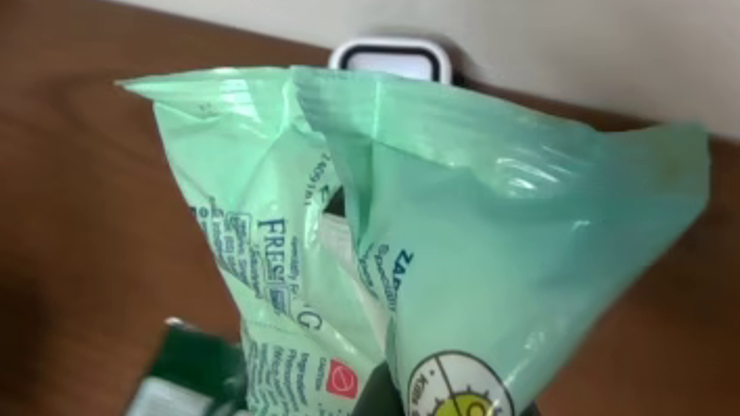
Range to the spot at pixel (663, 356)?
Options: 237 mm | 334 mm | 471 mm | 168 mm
471 mm
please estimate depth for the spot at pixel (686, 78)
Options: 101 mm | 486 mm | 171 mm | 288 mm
486 mm
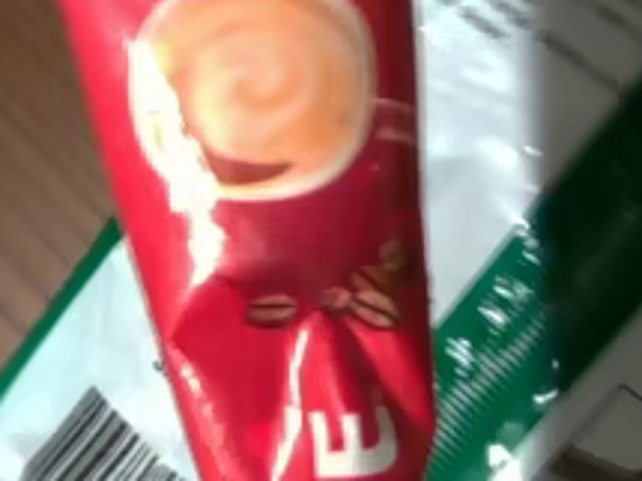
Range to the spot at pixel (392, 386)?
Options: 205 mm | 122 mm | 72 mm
72 mm
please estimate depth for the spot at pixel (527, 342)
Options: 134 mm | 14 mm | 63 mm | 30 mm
134 mm
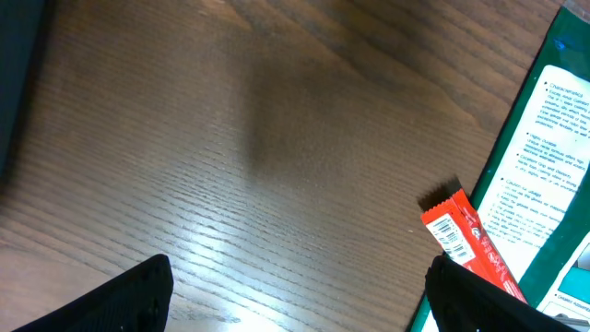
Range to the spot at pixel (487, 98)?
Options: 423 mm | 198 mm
198 mm
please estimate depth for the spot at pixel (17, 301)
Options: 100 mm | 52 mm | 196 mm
196 mm
